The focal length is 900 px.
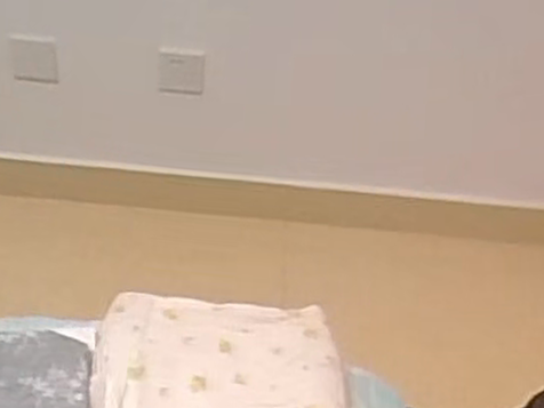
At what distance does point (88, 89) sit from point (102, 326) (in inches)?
33.92

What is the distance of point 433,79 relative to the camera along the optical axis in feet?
5.289

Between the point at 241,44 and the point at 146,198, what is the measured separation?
420 millimetres

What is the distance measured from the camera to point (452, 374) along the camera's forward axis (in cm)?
196.2

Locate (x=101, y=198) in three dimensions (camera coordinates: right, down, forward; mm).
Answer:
(-361, -11, 1871)

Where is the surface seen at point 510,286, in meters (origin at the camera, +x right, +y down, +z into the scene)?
(0.489, 0.174, 1.908)

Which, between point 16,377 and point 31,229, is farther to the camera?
point 31,229

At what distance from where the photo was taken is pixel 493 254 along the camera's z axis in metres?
1.877

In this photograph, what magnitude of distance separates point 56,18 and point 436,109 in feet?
2.301

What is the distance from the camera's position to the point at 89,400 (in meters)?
0.878

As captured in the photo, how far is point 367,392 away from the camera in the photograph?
1002 millimetres

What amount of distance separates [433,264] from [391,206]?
163 mm

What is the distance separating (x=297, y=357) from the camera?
0.943m

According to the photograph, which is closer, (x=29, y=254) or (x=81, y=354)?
(x=81, y=354)

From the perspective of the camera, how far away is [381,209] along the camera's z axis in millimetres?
1854

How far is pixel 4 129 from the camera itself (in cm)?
179.7

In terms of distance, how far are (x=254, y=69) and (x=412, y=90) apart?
283mm

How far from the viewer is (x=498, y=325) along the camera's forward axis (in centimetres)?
193.2

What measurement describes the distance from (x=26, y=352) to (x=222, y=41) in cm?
85.5

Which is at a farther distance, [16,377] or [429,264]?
[429,264]

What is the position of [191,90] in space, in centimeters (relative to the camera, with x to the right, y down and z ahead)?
(-15.5, -21.2, 171.3)
